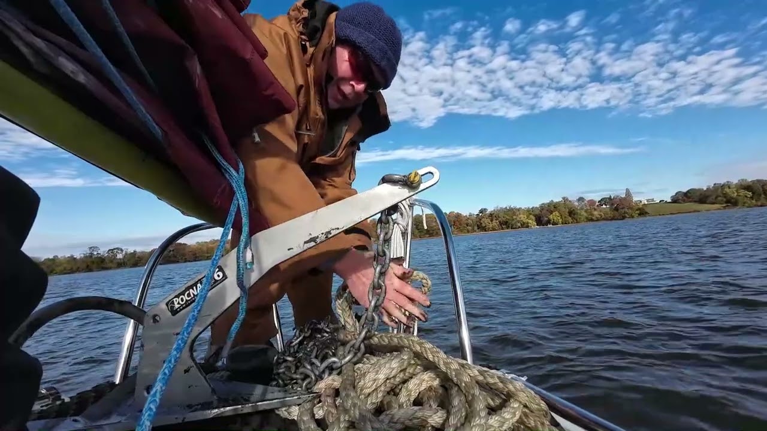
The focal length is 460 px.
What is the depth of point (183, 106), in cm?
63.0
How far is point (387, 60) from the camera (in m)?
0.892
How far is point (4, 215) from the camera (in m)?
0.423
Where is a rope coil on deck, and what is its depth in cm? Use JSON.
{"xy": [415, 389], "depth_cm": 67.1}
